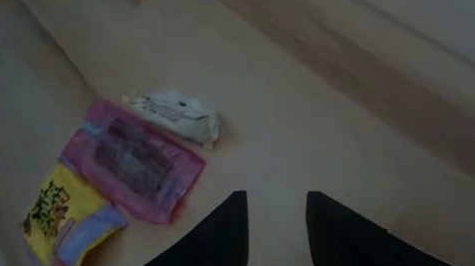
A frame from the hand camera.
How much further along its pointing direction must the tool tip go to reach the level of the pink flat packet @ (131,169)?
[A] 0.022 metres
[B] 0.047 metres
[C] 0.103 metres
C
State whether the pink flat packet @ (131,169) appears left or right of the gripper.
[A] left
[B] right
A
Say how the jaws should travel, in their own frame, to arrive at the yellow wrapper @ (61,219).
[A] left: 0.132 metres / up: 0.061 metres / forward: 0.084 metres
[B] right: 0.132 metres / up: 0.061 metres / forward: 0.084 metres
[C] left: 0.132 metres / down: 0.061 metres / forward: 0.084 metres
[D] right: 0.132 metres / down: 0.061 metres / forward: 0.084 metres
C
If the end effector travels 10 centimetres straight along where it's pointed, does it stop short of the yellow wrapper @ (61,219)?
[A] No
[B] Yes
A
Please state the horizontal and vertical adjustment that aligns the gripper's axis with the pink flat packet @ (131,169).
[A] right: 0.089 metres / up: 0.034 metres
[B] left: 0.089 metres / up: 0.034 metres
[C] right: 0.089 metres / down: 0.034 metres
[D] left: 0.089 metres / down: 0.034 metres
D
